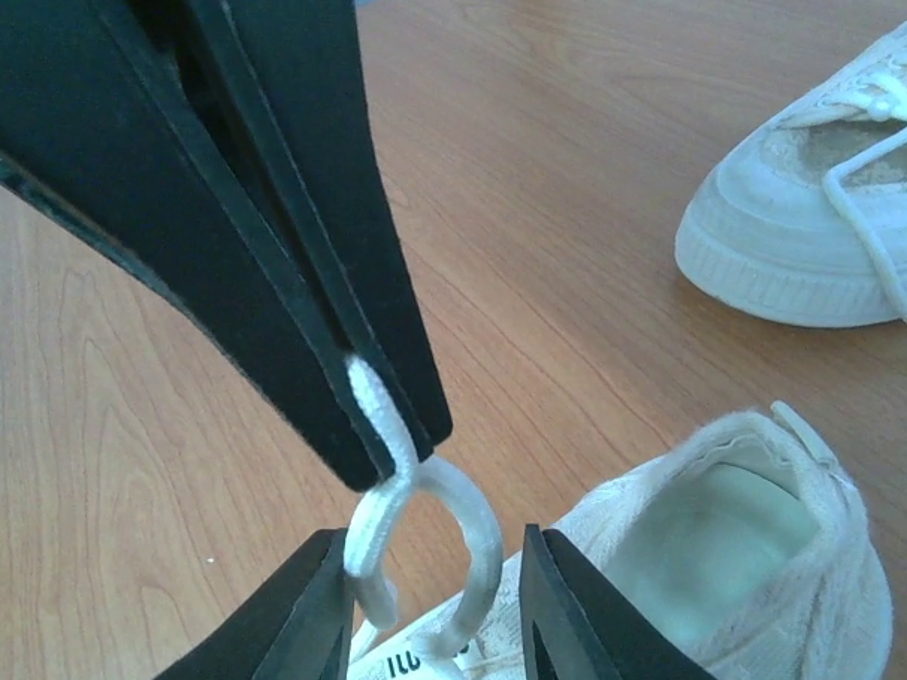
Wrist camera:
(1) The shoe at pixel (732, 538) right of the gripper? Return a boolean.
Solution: true
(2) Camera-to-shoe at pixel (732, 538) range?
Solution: 0.154 m
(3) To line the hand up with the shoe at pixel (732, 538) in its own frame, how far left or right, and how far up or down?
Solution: 0.079 m right, 0.039 m down
